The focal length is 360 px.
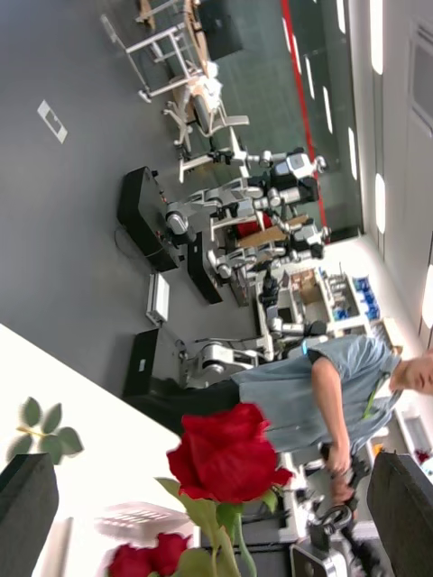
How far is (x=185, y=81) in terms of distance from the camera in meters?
4.231

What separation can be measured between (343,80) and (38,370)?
6139 millimetres

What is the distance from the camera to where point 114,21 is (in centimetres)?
353.2

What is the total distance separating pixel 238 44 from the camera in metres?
3.591

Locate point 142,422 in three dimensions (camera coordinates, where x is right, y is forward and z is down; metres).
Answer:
(-0.169, 0.834, 0.317)

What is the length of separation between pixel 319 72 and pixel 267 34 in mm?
940

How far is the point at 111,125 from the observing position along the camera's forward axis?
290.2cm

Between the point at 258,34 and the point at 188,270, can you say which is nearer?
the point at 188,270

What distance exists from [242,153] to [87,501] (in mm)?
2766

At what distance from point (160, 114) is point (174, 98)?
62.5 centimetres

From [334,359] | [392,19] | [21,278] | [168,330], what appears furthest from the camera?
[392,19]

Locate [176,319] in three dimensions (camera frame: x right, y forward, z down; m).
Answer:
(-0.346, 3.211, 0.281)

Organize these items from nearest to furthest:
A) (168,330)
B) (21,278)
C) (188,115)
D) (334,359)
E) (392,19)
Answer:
(334,359)
(21,278)
(168,330)
(392,19)
(188,115)

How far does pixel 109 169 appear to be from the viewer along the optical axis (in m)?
2.691

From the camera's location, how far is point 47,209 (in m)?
1.873

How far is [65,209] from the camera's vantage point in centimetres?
202.9

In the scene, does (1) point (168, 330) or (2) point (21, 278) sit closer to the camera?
(2) point (21, 278)

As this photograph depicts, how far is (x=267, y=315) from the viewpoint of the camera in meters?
2.187

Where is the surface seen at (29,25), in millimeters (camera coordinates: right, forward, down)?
(-1131, 2137, -1610)

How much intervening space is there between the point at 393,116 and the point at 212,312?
10.600ft

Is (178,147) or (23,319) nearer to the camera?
(23,319)

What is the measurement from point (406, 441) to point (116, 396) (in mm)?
4242

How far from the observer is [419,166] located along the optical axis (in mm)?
3949
